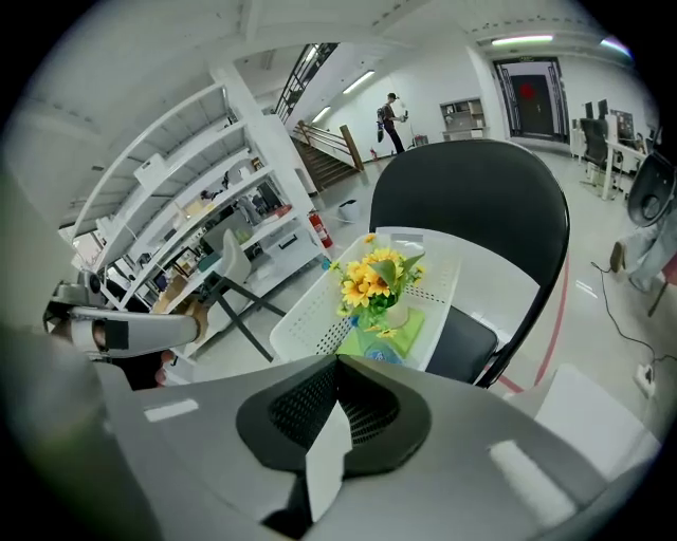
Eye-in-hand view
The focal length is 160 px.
Comparing the point at (418, 174) and the point at (359, 216), the more distant object is the point at (359, 216).
In camera coordinates, the point at (214, 357) has a depth of 127cm.
Between the point at (229, 258) and the point at (291, 344), the one more in the foreground is the point at (291, 344).
The distance from the camera to the point at (449, 367) comes out to 29cm.
The point at (310, 278) lies at roughly 153cm from the camera.
